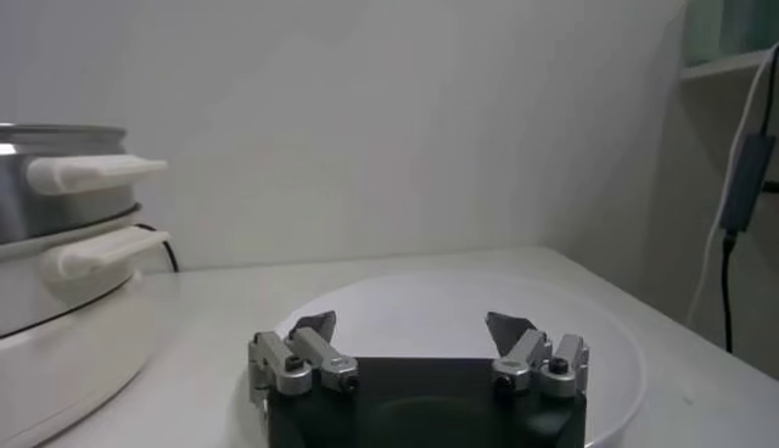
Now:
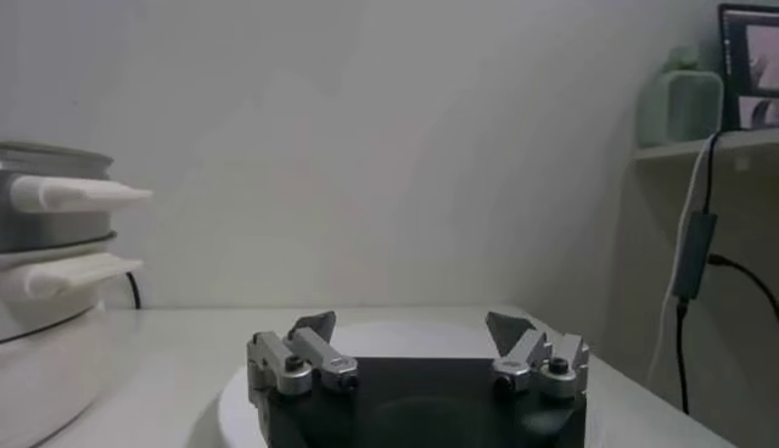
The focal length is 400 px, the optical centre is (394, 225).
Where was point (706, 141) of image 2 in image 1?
[768, 52]
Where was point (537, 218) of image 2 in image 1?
[570, 154]
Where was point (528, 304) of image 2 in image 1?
[561, 245]
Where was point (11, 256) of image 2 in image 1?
[40, 239]
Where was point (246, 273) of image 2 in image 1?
[275, 231]
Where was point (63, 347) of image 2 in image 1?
[107, 320]
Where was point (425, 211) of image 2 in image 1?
[450, 155]
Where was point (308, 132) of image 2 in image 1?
[322, 81]
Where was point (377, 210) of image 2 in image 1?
[400, 158]
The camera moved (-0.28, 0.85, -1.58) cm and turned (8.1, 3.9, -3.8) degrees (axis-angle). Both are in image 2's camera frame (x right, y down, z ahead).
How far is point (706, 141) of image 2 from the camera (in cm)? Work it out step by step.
Match in image 1: (768, 52)
Lens distortion: small
Without the rotation = (768, 52) rotated by (-8.1, -3.9, 3.8) degrees = (713, 145)
Shift in x = 713 - 706 = 7 px, too small to triangulate
Depth: about 59.3 cm
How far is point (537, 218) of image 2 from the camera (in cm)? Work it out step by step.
Match in image 1: (570, 154)
Lens distortion: small
Without the rotation = (570, 154) rotated by (-8.1, -3.9, 3.8) degrees = (539, 223)
Shift in y = 223 - 218 = 5 px, too small to triangulate
Depth: about 73.8 cm
